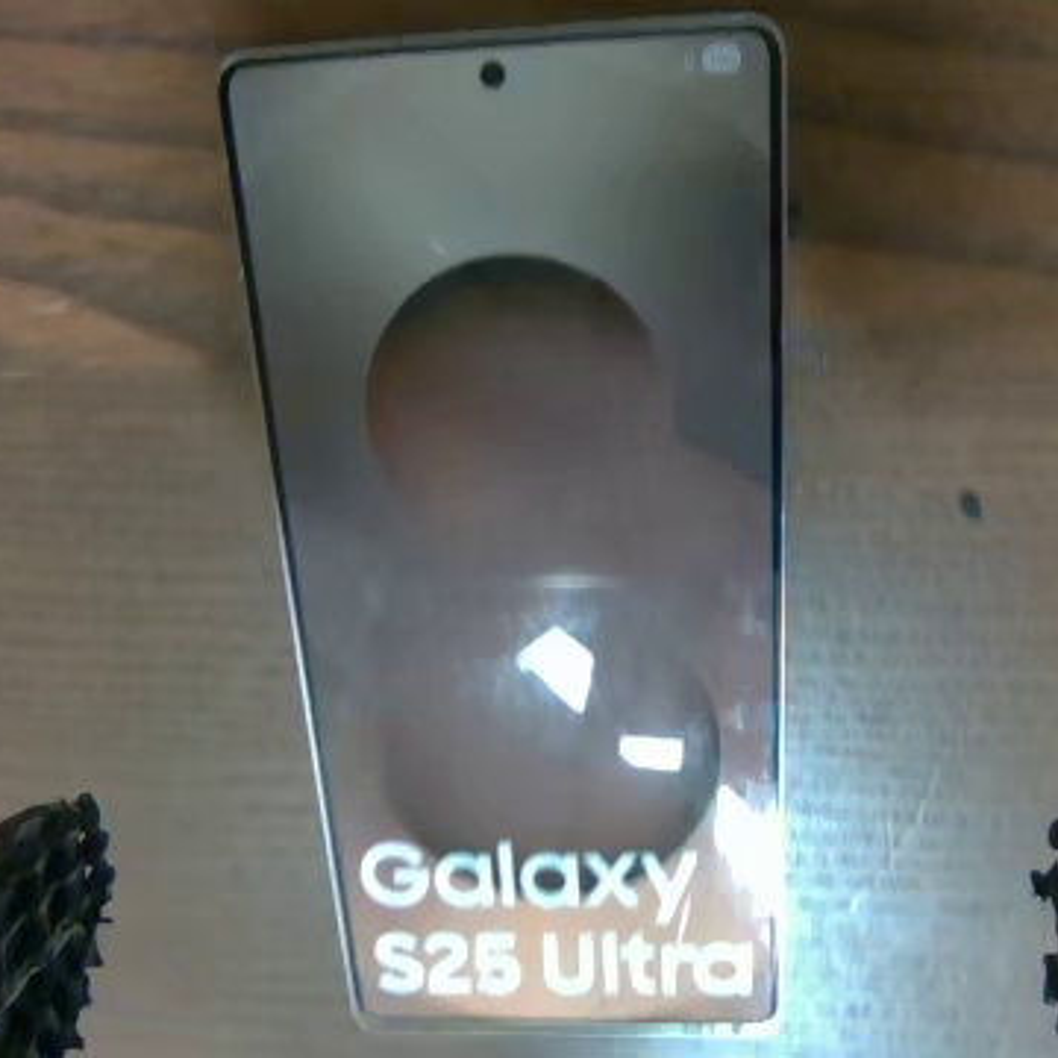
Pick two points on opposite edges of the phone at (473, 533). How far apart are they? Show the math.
Actual size ~ 7.5 cm
Edge pixels: (285, 541), (779, 522)
Apparent size = sqrt((779 - 285)**2 + (541 - 522)**2) = 494 px
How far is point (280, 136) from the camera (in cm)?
13.1
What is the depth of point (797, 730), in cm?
16.4
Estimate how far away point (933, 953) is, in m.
0.176
